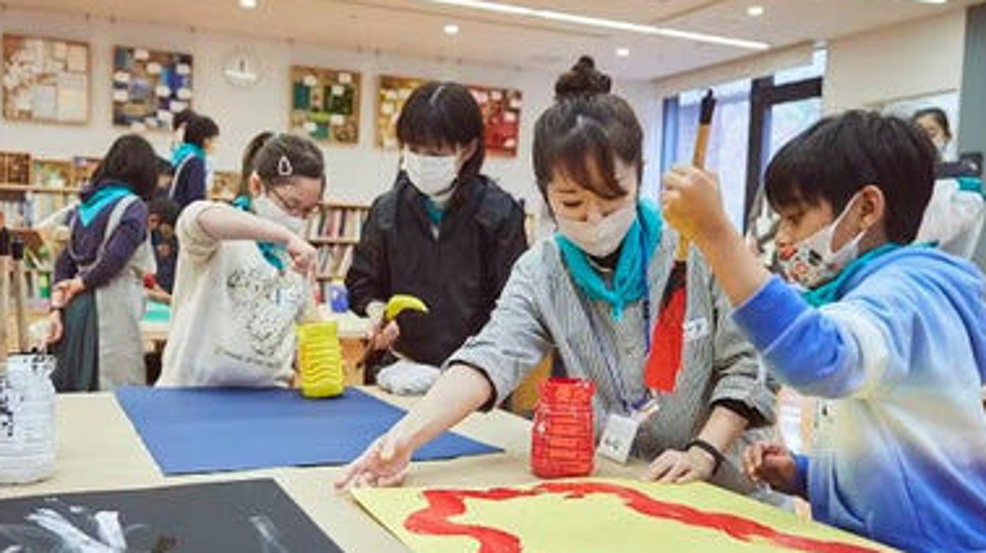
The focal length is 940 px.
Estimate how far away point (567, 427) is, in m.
1.28
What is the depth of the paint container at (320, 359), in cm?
185.7
